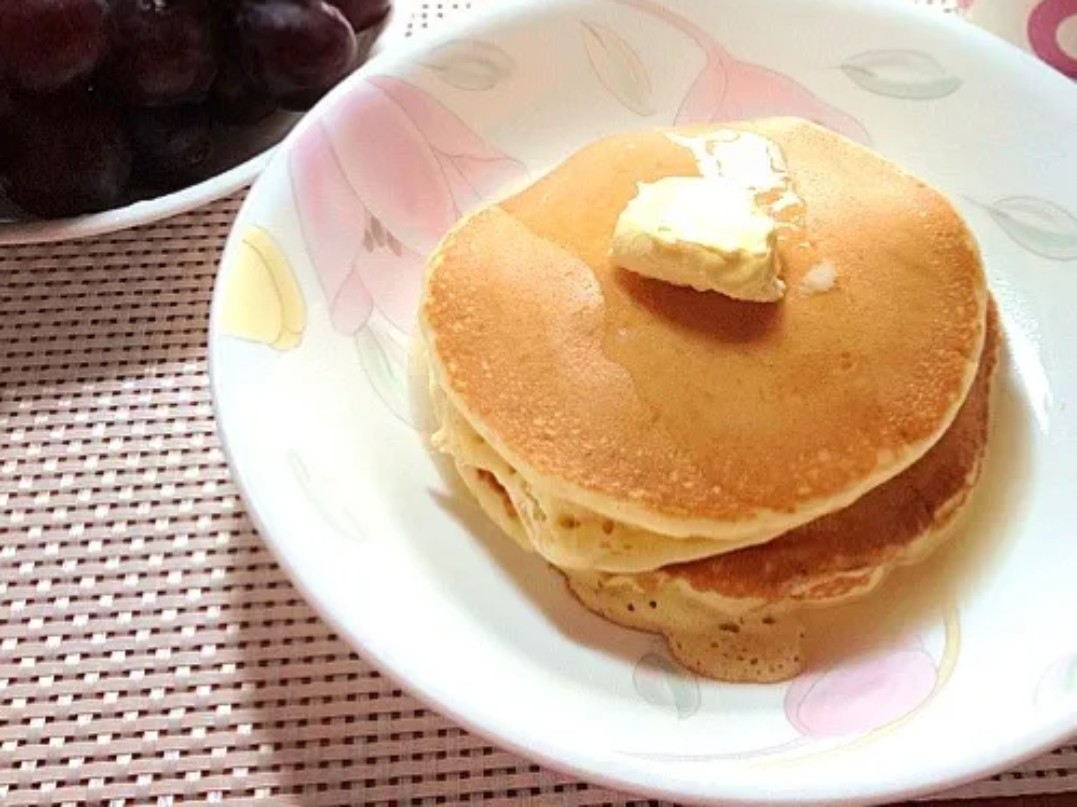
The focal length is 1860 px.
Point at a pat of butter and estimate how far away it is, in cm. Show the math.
Location: (700, 238)
Edges: (622, 214), (778, 262)
Span in pixels = sqrt((778 - 622)**2 + (262 - 214)**2) = 163 px
Physical span ~ 3.0 cm
Depth = focal length * physical span / span in pixels = 1860 * 3.0 / 163 = 34.2 cm
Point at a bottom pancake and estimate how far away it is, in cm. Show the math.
Location: (803, 559)
Edges: (635, 628), (985, 456)
Span in pixels = sqrt((985 - 635)**2 + (628 - 456)**2) = 390 px
Physical span ~ 7.0 cm
Depth = focal length * physical span / span in pixels = 1860 * 7.0 / 390 = 33.4 cm
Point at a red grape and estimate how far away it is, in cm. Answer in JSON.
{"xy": [59, 152], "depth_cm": 37.4}
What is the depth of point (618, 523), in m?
0.330
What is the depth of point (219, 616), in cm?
34.3
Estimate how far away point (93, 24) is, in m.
0.368
